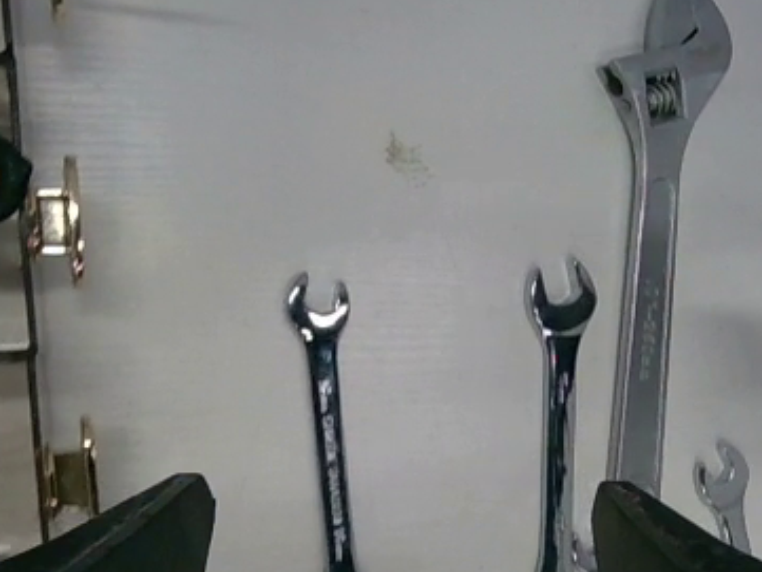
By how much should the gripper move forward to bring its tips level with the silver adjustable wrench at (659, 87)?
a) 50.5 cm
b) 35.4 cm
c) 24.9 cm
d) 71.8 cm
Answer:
c)
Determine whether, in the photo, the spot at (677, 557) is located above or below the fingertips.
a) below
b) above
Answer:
a)
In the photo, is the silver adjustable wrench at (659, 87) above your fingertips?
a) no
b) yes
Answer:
b)
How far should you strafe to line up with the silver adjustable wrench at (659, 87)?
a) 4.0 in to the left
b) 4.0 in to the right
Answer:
b)
